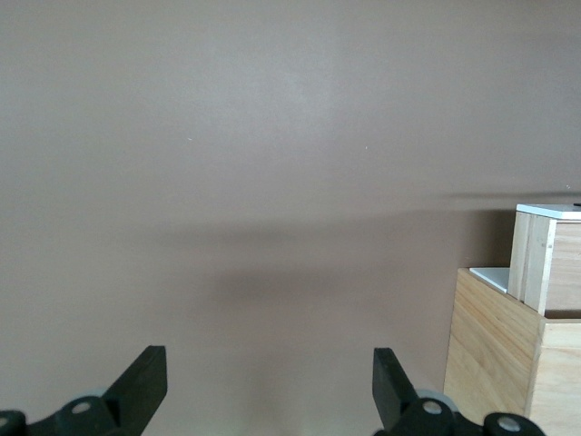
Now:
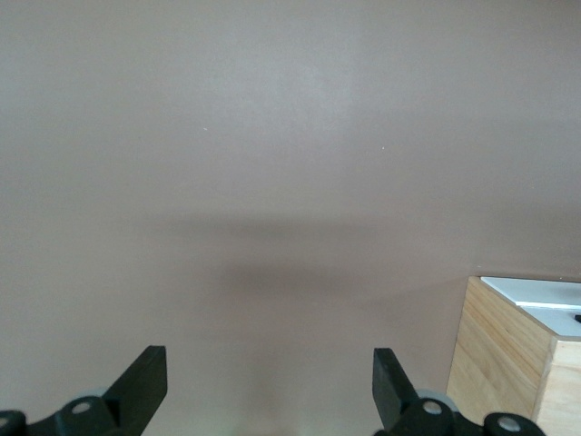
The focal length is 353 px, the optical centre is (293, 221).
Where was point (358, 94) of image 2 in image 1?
[338, 96]
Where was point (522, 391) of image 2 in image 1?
[516, 376]
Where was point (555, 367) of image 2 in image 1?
[545, 350]
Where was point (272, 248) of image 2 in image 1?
[264, 252]
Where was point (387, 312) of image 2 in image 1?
[381, 308]
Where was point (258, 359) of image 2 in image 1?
[256, 364]
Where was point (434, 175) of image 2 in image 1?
[417, 171]
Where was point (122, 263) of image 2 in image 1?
[114, 277]
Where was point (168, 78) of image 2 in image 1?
[150, 91]
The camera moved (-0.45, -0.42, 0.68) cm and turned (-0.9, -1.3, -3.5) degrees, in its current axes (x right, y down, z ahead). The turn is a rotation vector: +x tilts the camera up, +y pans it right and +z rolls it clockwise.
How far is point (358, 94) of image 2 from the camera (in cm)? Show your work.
Same point in image 1: (338, 96)
Lens distortion: small
Corrected for the turn = (338, 96) rotated by (0.9, 1.3, 3.5) degrees = (354, 93)
Parallax in x = 354 - 358 = -4 px, too small to triangulate
Depth: about 53.3 cm
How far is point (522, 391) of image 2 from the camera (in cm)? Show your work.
Same point in image 1: (516, 376)
Lens distortion: small
Corrected for the turn = (516, 376) rotated by (0.9, 1.3, 3.5) degrees = (516, 385)
Parallax in x = 516 - 522 = -6 px, too small to triangulate
Depth: about 44.9 cm
